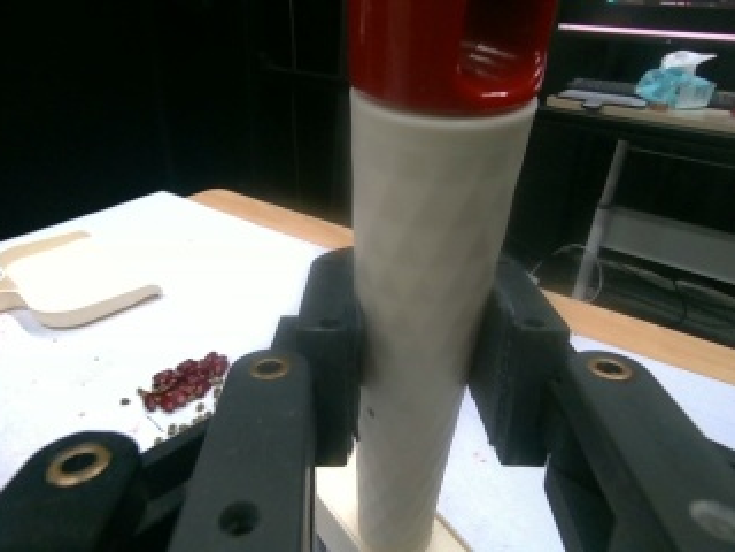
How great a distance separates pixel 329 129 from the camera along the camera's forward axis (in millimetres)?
1535

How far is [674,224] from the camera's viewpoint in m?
1.519

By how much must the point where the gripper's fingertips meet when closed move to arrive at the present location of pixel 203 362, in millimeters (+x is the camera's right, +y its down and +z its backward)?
(-140, 62, -285)

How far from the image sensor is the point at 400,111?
6.3 cm

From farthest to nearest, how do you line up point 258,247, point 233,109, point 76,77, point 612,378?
point 233,109
point 76,77
point 258,247
point 612,378

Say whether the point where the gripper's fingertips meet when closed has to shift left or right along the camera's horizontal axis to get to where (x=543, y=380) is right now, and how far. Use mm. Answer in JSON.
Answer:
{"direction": "right", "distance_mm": 18}

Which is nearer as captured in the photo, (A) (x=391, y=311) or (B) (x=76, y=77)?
(A) (x=391, y=311)

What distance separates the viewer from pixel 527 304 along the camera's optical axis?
0.269 ft

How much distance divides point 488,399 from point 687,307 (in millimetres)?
2037

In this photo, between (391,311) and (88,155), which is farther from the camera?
(88,155)

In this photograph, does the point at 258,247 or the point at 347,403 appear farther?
the point at 258,247

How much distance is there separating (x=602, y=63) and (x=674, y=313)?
889 millimetres

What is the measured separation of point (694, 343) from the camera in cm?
47.7

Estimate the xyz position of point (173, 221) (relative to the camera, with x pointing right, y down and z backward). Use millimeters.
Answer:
(-246, -69, -634)

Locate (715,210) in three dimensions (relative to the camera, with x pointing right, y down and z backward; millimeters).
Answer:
(1057, -199, -1503)

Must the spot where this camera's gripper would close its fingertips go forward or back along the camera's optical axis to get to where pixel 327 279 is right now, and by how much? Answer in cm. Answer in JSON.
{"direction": "back", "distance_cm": 1.9}

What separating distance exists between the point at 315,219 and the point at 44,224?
89.8cm

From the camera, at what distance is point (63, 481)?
0.178 feet

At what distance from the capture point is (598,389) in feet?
0.215

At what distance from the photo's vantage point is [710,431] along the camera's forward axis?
35.3 centimetres

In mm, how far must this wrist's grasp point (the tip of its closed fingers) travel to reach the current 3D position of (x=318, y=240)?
541

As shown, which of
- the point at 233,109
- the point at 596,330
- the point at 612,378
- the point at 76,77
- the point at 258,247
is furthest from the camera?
the point at 233,109

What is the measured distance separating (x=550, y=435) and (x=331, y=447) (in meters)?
0.035

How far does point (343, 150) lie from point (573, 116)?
0.716 meters

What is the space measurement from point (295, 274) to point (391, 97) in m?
0.477

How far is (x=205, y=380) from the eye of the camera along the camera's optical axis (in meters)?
0.378

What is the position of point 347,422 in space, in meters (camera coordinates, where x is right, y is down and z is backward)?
(-0.003, 0.024, -0.081)
